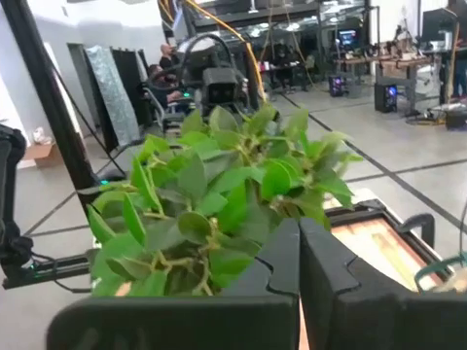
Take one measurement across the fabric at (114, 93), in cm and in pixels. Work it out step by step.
True span ≈ 35.9 cm
Edge pixels: (103, 98), (125, 90)
Span in the image = √((125 − 103)² + (98 − 90)²) = 23 px
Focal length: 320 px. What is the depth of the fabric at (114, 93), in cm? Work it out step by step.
Distance from the camera = focal length × true span / span in the image = 320 × 35.9 / 23 = 499.5 cm
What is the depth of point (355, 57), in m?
6.225
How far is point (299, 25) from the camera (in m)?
6.412
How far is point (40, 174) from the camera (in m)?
4.799
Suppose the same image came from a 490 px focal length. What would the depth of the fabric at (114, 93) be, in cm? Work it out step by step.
Distance from the camera = focal length × true span / span in the image = 490 × 35.9 / 23 = 764.8 cm
